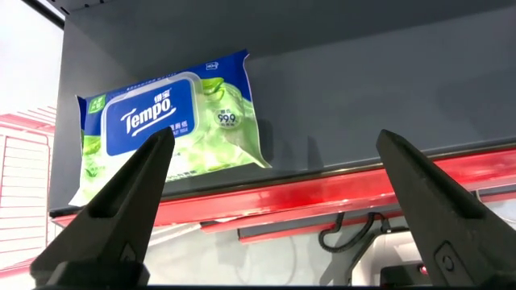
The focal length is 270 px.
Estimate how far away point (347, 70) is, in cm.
27.1
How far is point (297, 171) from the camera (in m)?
0.26
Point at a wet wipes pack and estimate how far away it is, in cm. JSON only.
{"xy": [196, 101], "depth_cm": 23.6}
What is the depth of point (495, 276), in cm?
6.4
